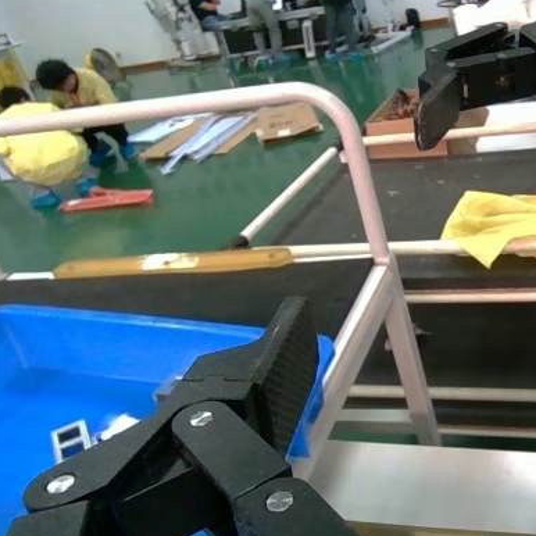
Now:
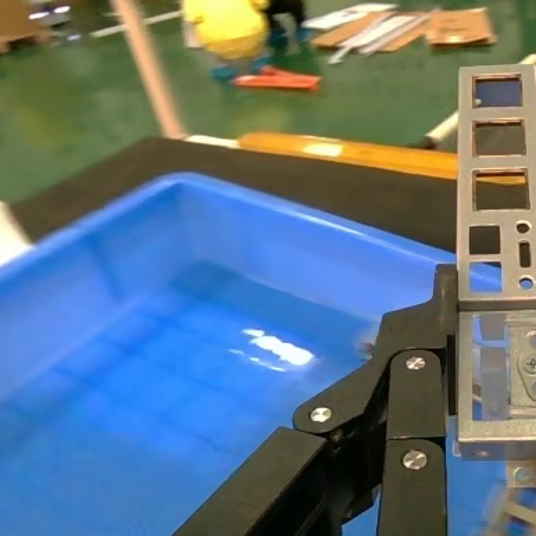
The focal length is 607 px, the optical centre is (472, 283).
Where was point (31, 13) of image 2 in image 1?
out of view
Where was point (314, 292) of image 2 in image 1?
[120, 372]
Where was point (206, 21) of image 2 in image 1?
[16, 152]
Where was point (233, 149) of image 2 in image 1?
[51, 279]
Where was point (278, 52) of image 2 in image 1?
[105, 170]
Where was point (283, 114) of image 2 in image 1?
[117, 232]
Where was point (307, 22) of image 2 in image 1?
[132, 137]
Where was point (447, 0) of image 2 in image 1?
hidden
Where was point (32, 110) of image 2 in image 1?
out of view
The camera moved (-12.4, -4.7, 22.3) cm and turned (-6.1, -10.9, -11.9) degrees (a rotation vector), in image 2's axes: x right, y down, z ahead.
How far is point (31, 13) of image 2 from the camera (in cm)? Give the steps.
Same point in image 1: out of view, so can't triangulate
Depth ≈ 487.6 cm
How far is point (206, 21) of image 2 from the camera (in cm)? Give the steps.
Same point in image 1: (16, 152)
Lens distortion: too large to triangulate
Depth ≈ 392.3 cm
